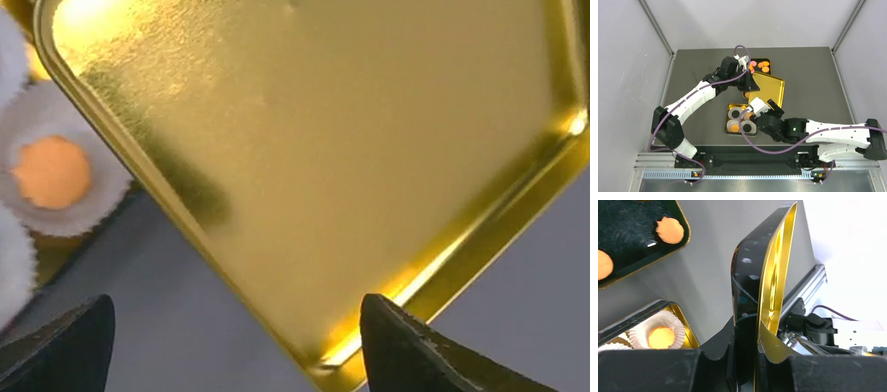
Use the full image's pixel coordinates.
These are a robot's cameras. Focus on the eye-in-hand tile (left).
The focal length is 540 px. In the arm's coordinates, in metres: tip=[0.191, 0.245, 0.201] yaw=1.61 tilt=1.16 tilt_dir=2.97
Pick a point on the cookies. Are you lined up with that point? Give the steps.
Cookies: at (50, 171)
Spot straight below the gripper: (100, 334)
Gap right in the picture ≈ -0.037 m
Gap up in the picture ≈ 0.088 m
Picture right, in the arm's axes = (cos(yaw), sin(yaw)) = (cos(1.61), sin(1.61)) = (-0.039, 0.999)
Picture up, in the arm's axes = (-sin(yaw), cos(yaw)) = (-0.999, -0.039)
Move = gap right × picture right + gap up × picture up = -0.037 × (-0.039, 0.999) + 0.088 × (-0.999, -0.039) = (-0.086, -0.040) m
Goal = tip + move = (0.191, 0.245) + (-0.086, -0.040) = (0.105, 0.205) m
Distance to move = √((-0.086)² + (-0.040)²) = 0.095 m
Lined up (within 0.02 m)? 0.095 ≥ 0.02, so no
